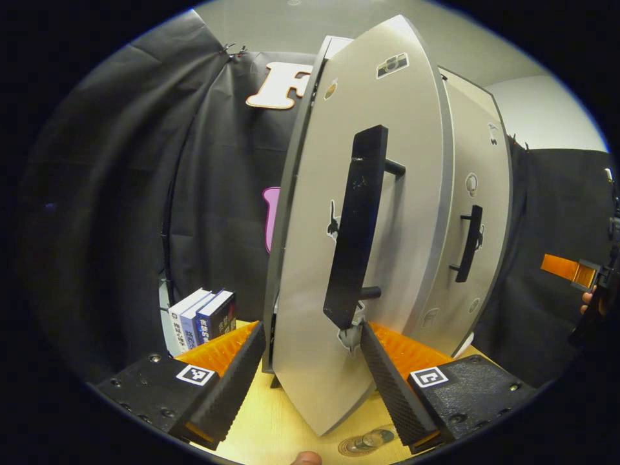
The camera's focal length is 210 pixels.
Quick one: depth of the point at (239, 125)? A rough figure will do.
approximately 61 cm
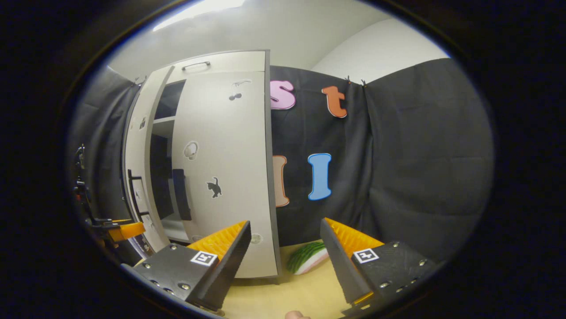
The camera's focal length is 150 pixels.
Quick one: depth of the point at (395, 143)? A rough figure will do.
approximately 72 cm
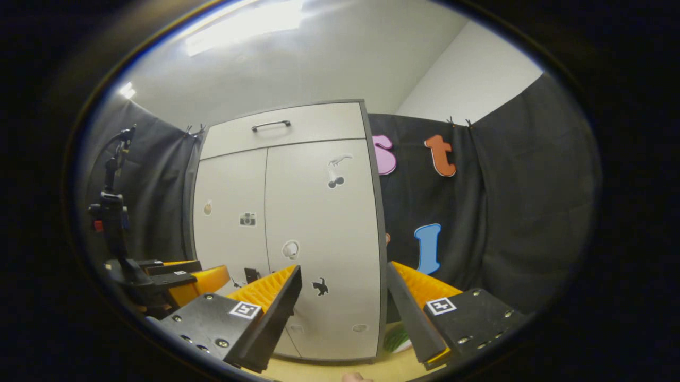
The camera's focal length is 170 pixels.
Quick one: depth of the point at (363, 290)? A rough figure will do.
approximately 33 cm
